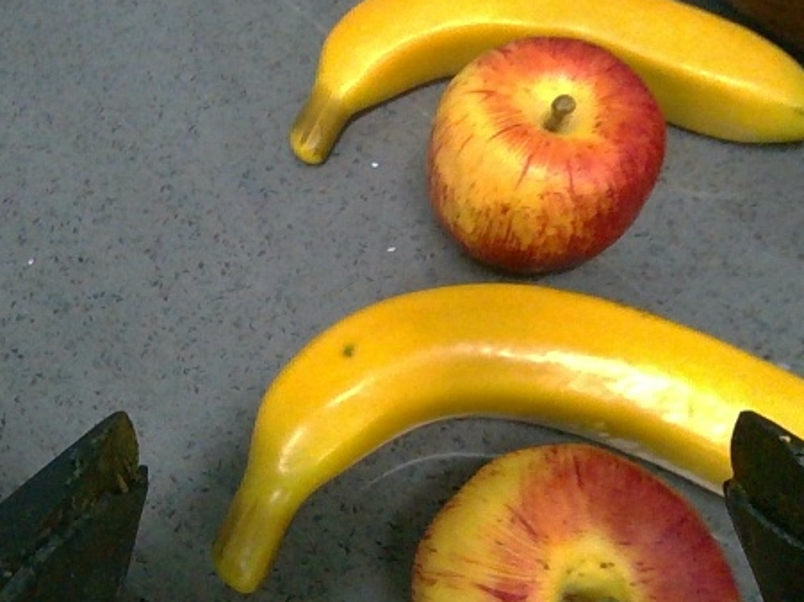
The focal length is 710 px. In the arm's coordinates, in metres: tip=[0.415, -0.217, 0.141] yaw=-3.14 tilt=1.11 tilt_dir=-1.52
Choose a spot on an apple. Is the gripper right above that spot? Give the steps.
Apple: at (548, 130)
Going straight down, the gripper lands at: (417, 538)
Gap right in the picture ≈ 0.042 m
Gap up in the picture ≈ 0.111 m
Picture right, in the arm's axes = (cos(yaw), sin(yaw)) = (cos(-3.14), sin(-3.14)) = (-1.000, -0.002)
Picture up, in the arm's axes = (-sin(yaw), cos(yaw)) = (0.002, -1.000)
Move = gap right × picture right + gap up × picture up = 0.042 × (-1.000, -0.002) + 0.111 × (0.002, -1.000) = (-0.042, -0.111) m
Target = tip + move = (0.415, -0.217) + (-0.042, -0.111) = (0.373, -0.328) m
Distance to move = √((-0.042)² + (-0.111)²) = 0.119 m
Lined up (within 0.02 m)? 0.119 ≥ 0.02, so no
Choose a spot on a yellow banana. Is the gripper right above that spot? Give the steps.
Yellow banana: at (596, 369)
Going straight down, the gripper lands at: (417, 538)
Gap right in the picture ≈ 0.050 m
Gap up in the picture ≈ 0.047 m
Picture right, in the arm's axes = (cos(yaw), sin(yaw)) = (cos(-3.14), sin(-3.14)) = (-1.000, -0.002)
Picture up, in the arm's axes = (-sin(yaw), cos(yaw)) = (0.002, -1.000)
Move = gap right × picture right + gap up × picture up = 0.050 × (-1.000, -0.002) + 0.047 × (0.002, -1.000) = (-0.050, -0.047) m
Target = tip + move = (0.415, -0.217) + (-0.050, -0.047) = (0.365, -0.264) m
Distance to move = √((-0.050)² + (-0.047)²) = 0.069 m
Lined up (within 0.02 m)? 0.069 ≥ 0.02, so no
